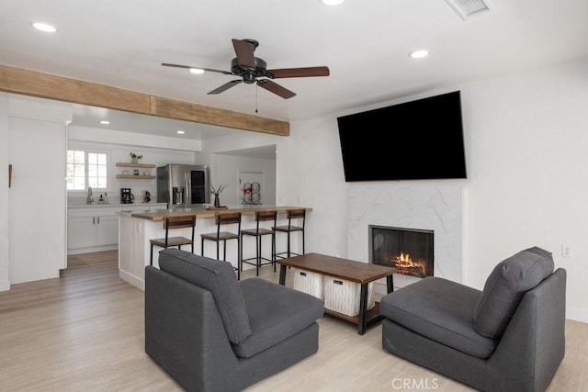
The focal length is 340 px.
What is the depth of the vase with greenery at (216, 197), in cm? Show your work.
Edge pixels: (219, 185), (219, 208)
Real span ≈ 37.4 cm
Span in pixels = 208 - 185 = 23 px
Distance = focal length * real span / span in pixels = 340 * 37.4 / 23 = 552.9 cm
